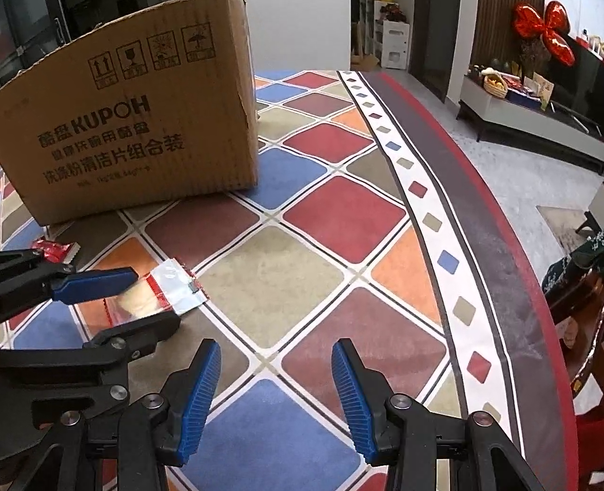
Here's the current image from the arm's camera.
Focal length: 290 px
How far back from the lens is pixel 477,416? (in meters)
Its depth is about 0.065 m.

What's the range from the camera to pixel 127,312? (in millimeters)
About 149 mm.

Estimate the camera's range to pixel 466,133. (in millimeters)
1806 mm or so.

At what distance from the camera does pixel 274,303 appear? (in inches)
About 6.5 in.

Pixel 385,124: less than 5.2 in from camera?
No

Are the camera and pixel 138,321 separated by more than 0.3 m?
No

